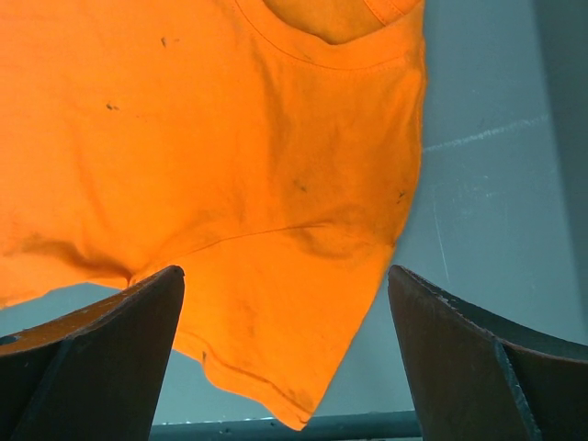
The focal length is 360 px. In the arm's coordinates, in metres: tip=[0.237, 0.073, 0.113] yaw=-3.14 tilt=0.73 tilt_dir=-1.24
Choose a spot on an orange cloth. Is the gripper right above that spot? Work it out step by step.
Orange cloth: pixel (230, 140)
Spot straight below the gripper: (327, 228)
Error right in the image ≈ -0.068 m
Error up in the image ≈ 0.057 m
Image right, in the arm's axes = (cos(yaw), sin(yaw)) = (cos(-3.14), sin(-3.14)) = (-1.000, -0.002)
Image up, in the arm's axes = (-sin(yaw), cos(yaw)) = (0.002, -1.000)
Move = error right × image right + error up × image up = -0.068 × (-1.000, -0.002) + 0.057 × (0.002, -1.000) = (0.068, -0.057) m
Target = tip + move = (0.237, 0.073) + (0.068, -0.057) = (0.305, 0.016) m
Distance to move = √(0.068² + (-0.057)²) = 0.089 m
Lined up (within 0.02 m)? 0.089 ≥ 0.02, so no
